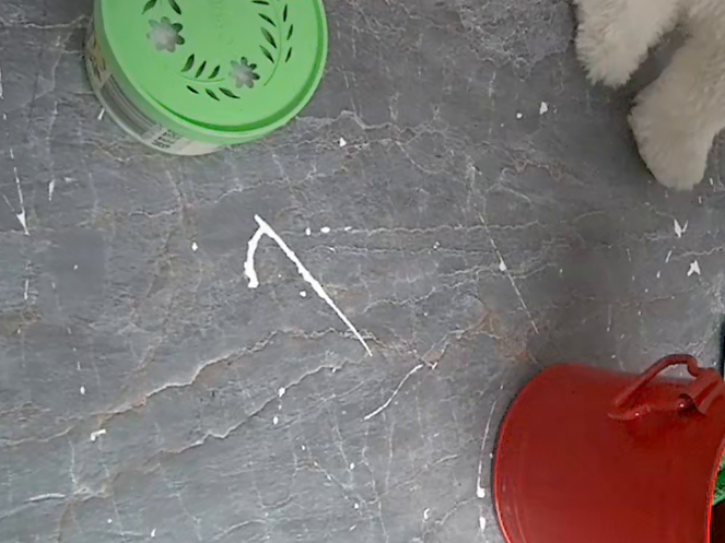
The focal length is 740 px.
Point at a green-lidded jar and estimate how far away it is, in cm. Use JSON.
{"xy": [209, 33], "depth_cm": 21.7}
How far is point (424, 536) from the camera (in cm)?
30.2
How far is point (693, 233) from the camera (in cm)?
41.7
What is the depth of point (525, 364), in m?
0.34
